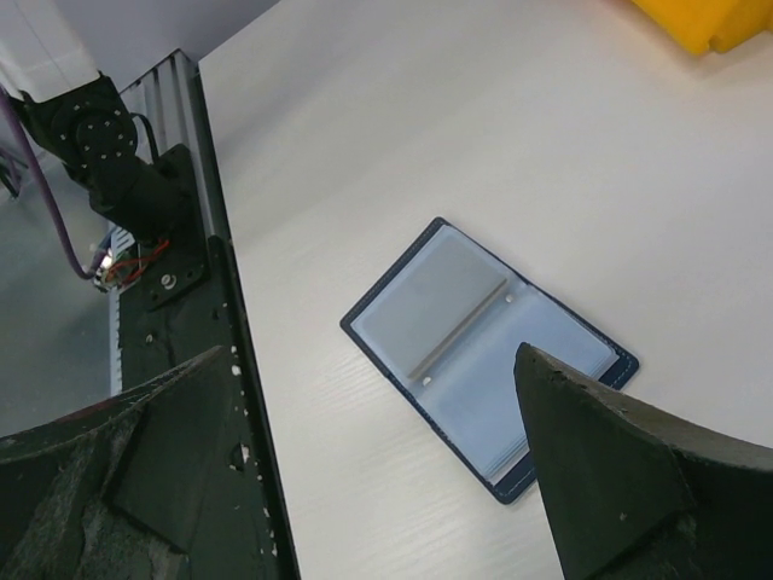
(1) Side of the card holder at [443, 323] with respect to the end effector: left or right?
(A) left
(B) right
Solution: B
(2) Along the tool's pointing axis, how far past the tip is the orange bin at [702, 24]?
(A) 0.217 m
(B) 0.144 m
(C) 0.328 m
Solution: A
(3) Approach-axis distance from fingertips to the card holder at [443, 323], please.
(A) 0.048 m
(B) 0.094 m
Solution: B
